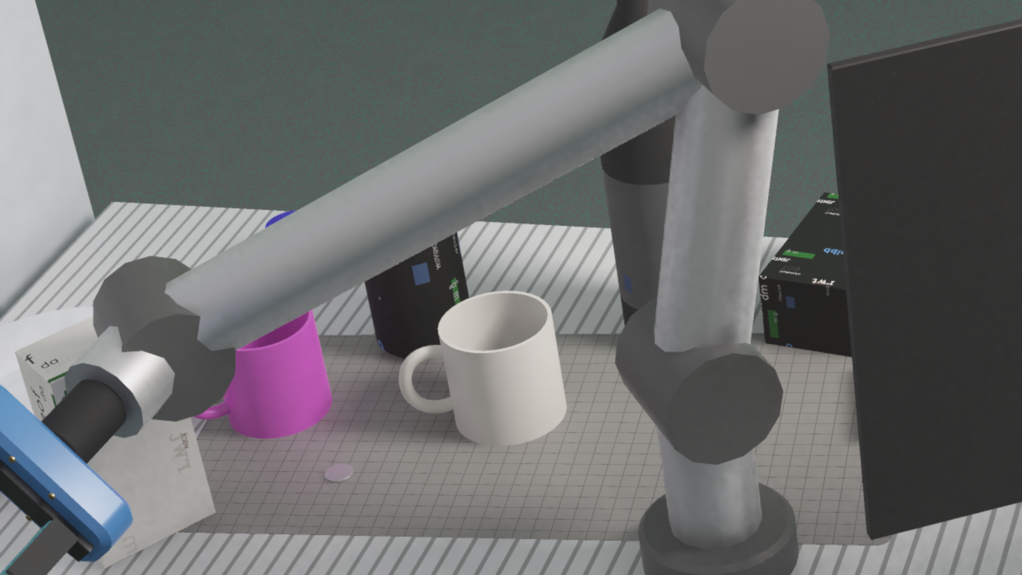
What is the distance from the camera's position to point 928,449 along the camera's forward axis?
1420mm

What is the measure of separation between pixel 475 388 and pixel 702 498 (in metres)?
0.26

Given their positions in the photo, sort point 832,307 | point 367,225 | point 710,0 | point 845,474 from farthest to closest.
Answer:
point 832,307 > point 845,474 > point 367,225 > point 710,0

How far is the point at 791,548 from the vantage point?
156.2cm

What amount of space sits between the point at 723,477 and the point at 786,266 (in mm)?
314

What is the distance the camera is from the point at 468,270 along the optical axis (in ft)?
6.52

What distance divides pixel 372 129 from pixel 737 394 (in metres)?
2.21

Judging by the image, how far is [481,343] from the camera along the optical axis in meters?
1.80

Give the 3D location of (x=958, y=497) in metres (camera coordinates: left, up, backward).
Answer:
(-0.278, -0.131, -1.443)

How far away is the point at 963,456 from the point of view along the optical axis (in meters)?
1.43

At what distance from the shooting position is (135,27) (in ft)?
13.53

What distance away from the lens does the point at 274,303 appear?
4.986 ft

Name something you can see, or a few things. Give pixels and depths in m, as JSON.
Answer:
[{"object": "coin", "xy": [338, 473], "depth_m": 1.751}]

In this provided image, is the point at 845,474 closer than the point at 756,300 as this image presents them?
Yes

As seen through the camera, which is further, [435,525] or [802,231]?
[802,231]

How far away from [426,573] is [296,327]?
11.50 inches

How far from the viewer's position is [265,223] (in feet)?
6.93

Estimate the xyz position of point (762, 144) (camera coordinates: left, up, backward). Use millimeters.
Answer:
(-154, 88, -1419)
